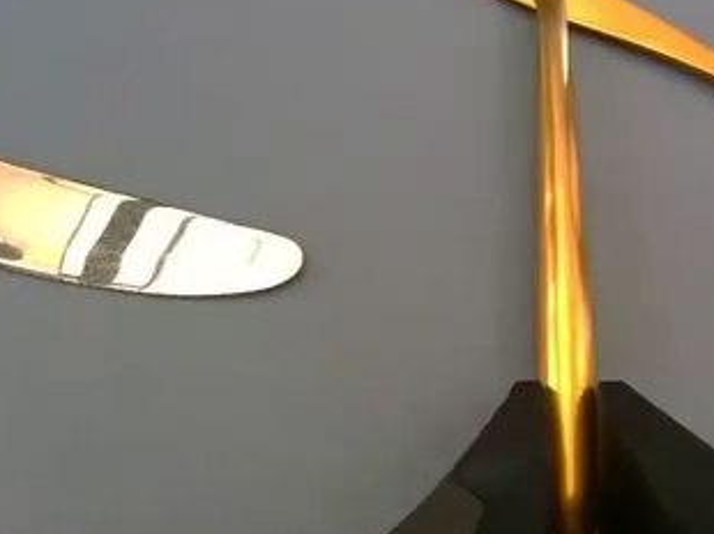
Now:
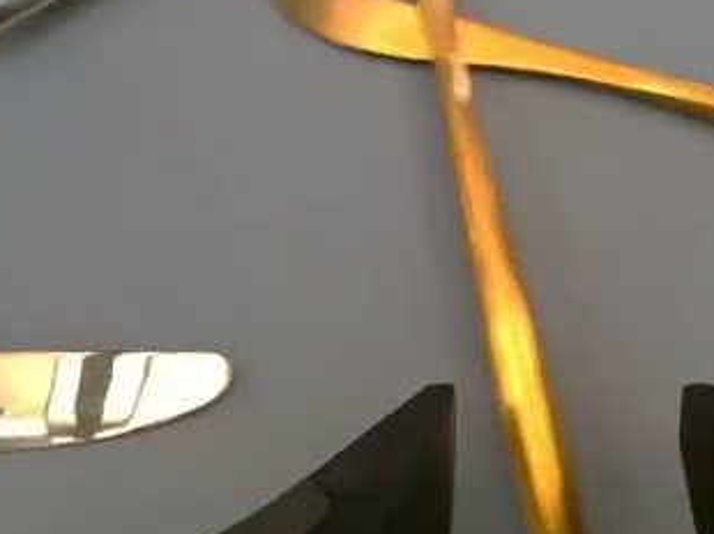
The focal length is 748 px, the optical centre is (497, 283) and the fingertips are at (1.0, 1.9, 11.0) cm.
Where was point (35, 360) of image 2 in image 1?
[72, 194]
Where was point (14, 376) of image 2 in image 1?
[43, 209]
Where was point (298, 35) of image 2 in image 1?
out of view
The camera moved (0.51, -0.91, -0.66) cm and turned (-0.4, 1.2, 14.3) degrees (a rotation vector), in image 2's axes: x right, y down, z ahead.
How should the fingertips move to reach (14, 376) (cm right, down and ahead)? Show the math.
Same point in image 1: (43, 209)
Lens distortion: small
Without the rotation = (43, 209) rotated by (0.4, -1.2, -14.3) degrees = (16, 321)
Disparity in y = 321 - 376 = -55 px
Pixels from centre = 321 - 283 = 38 px
Depth = (focal length · move down - pixels from centre · move ahead) / disparity = (748 · (-0.91) - 38 · (-0.66)) / (-55) = (-680.68 - (-25.08)) / (-55) = -655.6 / (-55) = 11.9 cm
Right of the camera = (x - centre x) · depth / focal length = (14 - 497) · 11.9 / 748 = -7.7 cm
Down from the camera = (y - centre y) · depth / focal length = (376 - 283) · 11.9 / 748 = 1.5 cm
From the fingertips = (right, down, depth) - fingertips = (-7.7, 1.5, 11.9) - (1.0, 1.9, 11.0) = (-8.7, -0.4, 0.9) cm
Would the fingertips close on that exact spot? no
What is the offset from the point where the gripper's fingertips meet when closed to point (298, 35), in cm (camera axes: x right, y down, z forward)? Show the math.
Same point in image 1: out of view, so can't triangulate
Estimated depth ≈ 15.3 cm
Right of the camera = (x - centre x) · depth / focal length = (298 - 497) · 15.3 / 748 = -4.1 cm
Down from the camera = (y - centre y) · depth / focal length = (35 - 283) · 15.3 / 748 = -5.1 cm
From the fingertips = (right, down, depth) - fingertips = (-4.1, -5.1, 15.3) - (1.0, 1.9, 11.0) = (-5.1, -7.0, 4.3) cm
Would the fingertips close on that exact spot? no
